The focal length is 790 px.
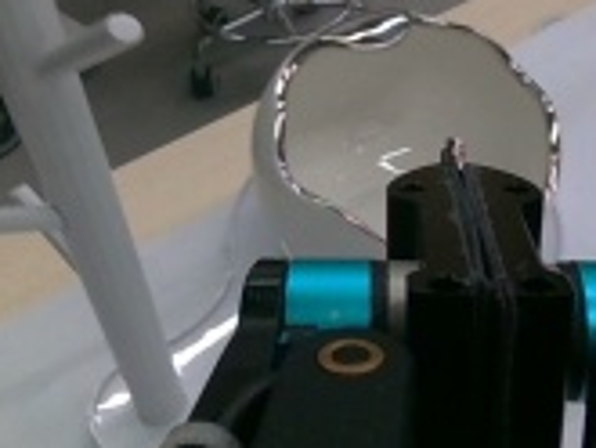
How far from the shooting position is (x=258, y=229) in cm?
40.1

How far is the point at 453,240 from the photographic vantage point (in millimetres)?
92

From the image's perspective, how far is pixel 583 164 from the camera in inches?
17.16

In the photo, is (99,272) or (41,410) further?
(41,410)

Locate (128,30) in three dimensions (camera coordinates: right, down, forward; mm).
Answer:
(-34, -40, 164)

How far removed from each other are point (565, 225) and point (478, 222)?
1.074ft

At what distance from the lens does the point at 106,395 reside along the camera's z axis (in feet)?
1.12

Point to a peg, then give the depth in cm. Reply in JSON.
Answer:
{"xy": [88, 37], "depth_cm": 17.3}

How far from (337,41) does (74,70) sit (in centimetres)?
16.6

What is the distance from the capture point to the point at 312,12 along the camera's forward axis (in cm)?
162.8

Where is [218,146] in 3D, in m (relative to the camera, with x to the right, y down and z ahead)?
(-0.048, -0.048, 0.492)

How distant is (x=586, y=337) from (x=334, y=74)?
27.7 cm

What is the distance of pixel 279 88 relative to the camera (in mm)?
327

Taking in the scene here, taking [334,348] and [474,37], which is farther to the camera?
[474,37]

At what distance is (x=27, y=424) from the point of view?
1.160ft

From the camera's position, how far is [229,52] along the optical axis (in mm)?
1659

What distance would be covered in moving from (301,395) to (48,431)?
309 millimetres

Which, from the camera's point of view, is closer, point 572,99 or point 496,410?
point 496,410
